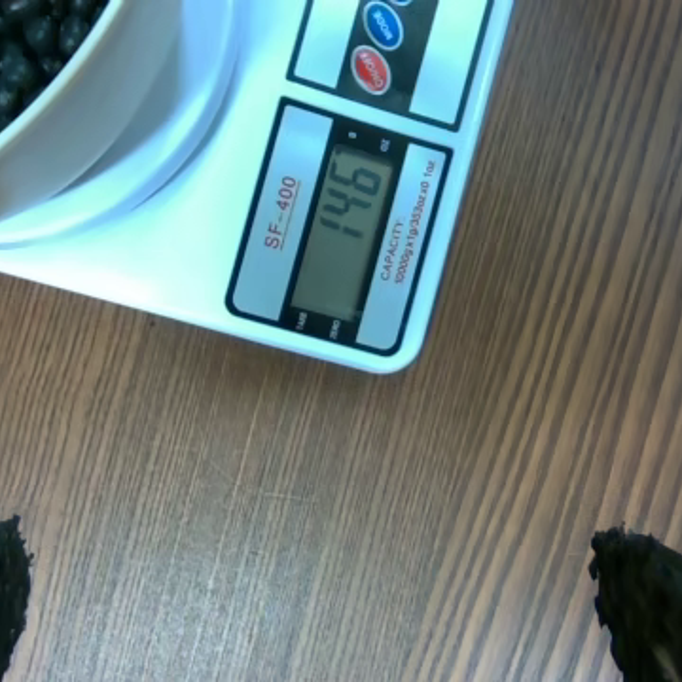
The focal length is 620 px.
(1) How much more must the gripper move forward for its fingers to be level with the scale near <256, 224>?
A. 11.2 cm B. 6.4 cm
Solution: A
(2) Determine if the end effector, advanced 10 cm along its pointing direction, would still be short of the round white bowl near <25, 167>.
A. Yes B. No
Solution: B
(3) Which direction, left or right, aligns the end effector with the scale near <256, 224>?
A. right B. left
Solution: B
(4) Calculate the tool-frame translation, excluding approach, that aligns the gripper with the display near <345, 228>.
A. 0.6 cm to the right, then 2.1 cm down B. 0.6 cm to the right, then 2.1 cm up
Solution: B
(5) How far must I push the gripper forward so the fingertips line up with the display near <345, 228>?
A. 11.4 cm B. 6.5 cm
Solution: A
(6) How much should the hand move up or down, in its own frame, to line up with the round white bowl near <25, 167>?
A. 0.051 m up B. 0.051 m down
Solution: A
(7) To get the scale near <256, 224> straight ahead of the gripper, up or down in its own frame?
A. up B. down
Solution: A
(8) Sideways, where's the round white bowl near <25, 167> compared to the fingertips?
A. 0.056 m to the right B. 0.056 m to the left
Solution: B
